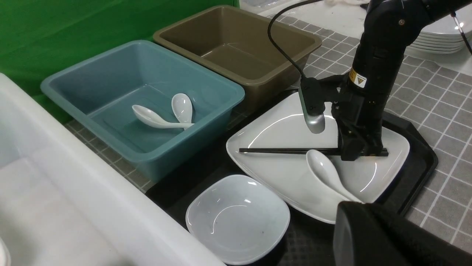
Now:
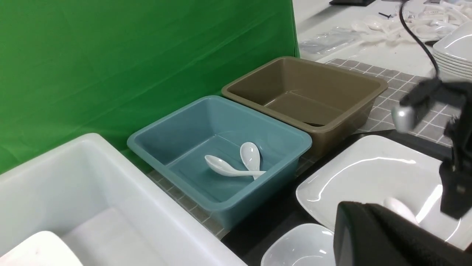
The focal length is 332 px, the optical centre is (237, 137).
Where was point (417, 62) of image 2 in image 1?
[351, 24]
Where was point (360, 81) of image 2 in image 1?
[296, 36]
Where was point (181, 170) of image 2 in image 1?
[105, 120]
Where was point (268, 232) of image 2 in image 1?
[196, 184]
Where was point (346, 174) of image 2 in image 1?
[276, 128]
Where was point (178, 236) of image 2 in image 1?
[94, 187]
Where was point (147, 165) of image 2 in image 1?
[66, 113]
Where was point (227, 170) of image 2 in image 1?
[157, 122]
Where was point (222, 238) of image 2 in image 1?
[147, 191]
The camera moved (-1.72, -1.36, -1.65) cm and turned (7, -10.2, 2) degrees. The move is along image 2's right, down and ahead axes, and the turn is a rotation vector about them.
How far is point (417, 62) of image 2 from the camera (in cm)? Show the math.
Same point in image 1: (351, 24)
Lens distortion: small
Corrected for the turn = (351, 24) rotated by (-7, 10.2, -2) degrees = (413, 56)
Disparity in y = 56 - 62 = -6 px, too small to triangulate
Depth: about 87.6 cm
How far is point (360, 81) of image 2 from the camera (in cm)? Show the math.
Same point in image 1: (296, 36)
Lens distortion: small
Corrected for the turn = (296, 36) rotated by (-7, 10.2, -2) degrees = (354, 72)
Disparity in y = 72 - 81 = -9 px, too small to triangulate
Depth: about 70.0 cm
